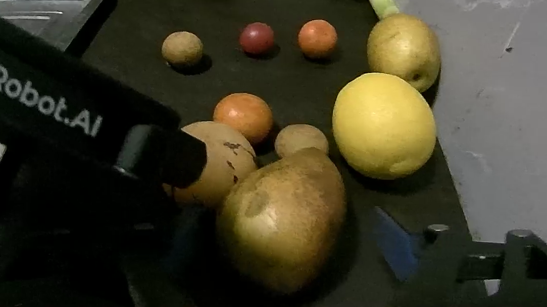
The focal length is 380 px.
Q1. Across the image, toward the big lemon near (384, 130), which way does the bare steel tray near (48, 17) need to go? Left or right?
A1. Right

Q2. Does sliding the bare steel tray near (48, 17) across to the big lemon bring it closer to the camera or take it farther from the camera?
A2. Closer

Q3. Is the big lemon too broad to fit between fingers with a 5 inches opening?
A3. No

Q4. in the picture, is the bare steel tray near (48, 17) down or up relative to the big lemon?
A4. Up

